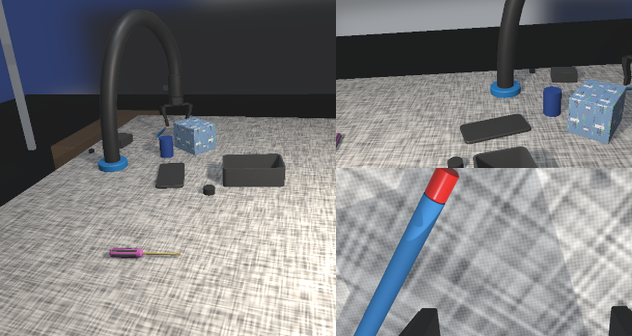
Camera distance of the pen at column 400, row 264?
The distance from the camera to the pen at column 400, row 264 is 149 millimetres.
How do the point at column 407, row 300 and the point at column 519, row 204 compare, which is closer to the camera?
Looking at the point at column 407, row 300 and the point at column 519, row 204, what sits nearer the lens is the point at column 519, row 204.
Is the camera closer to the point at column 514, row 171 than to the point at column 368, row 286?
yes
For this image, determine the depth of the point at column 366, row 208.
The point at column 366, row 208 is at a depth of 153 millimetres.
